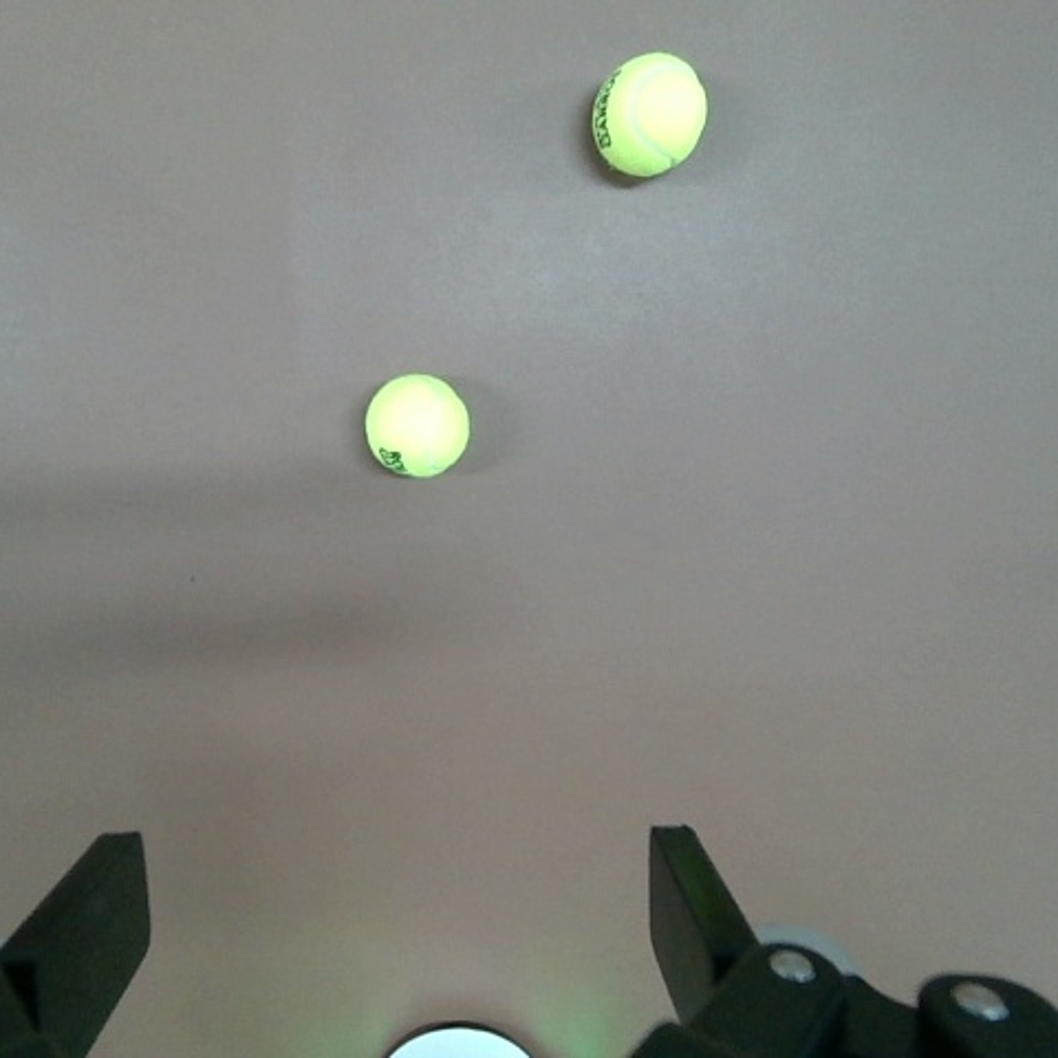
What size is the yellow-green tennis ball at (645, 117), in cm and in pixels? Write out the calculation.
Physical size ≈ 6.8 cm
Endpoints: (598, 149), (698, 82)
Size in pixels = √((698 − 598)² + (149 − 82)²) = 120 px
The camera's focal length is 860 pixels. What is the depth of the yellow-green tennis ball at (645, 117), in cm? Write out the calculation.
Distance from the camera = focal length × physical size ÷ size in pixels = 860 × 6.8 ÷ 120 = 48.7 cm
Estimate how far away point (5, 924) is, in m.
0.68
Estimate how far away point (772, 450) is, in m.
0.60
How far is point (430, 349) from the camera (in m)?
0.58
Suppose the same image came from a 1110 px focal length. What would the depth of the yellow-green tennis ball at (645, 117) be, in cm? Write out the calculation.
Distance from the camera = focal length × physical size ÷ size in pixels = 1110 × 6.8 ÷ 120 = 62.9 cm
